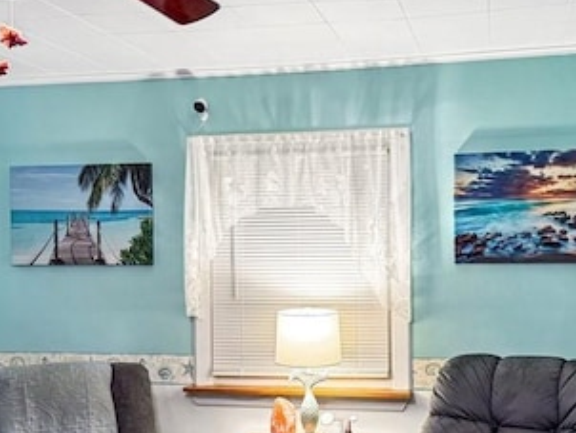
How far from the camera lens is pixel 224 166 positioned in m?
4.37

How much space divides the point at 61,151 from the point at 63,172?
11 cm

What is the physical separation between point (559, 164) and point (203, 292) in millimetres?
1794

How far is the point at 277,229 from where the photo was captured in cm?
431

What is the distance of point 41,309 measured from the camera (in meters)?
4.57

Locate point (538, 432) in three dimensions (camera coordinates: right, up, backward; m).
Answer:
(0.94, -0.81, -3.24)

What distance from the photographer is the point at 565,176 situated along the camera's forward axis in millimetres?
3981

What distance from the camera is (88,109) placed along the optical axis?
457 cm

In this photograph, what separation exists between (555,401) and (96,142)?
2612 mm

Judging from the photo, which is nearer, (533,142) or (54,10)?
(54,10)

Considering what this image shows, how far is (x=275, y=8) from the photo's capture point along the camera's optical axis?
10.9 feet

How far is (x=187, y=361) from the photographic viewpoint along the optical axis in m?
4.39

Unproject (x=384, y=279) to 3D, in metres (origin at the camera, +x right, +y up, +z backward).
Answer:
(0.46, -0.30, -4.14)

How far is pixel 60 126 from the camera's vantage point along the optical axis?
4.60m

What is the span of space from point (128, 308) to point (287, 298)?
2.75ft

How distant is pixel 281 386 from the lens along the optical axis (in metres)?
4.23

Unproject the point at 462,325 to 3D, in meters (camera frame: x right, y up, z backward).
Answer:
(0.82, -0.51, -4.09)

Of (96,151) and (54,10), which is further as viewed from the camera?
(96,151)

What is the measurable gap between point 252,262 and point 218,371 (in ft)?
1.89

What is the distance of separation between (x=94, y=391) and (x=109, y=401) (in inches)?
3.3

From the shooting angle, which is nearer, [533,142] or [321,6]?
[321,6]
